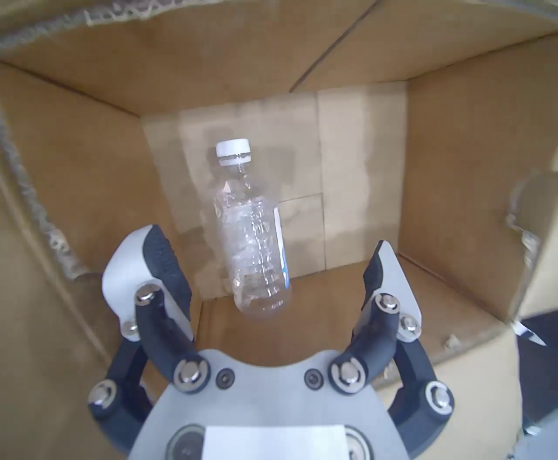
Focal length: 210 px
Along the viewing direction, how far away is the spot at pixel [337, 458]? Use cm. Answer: Approx. 4.6 centimetres.
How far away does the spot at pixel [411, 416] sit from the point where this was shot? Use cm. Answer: Approx. 6.4 centimetres.
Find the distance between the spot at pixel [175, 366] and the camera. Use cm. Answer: Approx. 6.7 centimetres.
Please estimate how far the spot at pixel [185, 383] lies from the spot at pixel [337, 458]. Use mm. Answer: Approx. 47 millimetres.
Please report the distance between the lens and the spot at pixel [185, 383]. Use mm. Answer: Approx. 63 millimetres.
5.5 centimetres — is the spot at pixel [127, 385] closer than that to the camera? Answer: No.
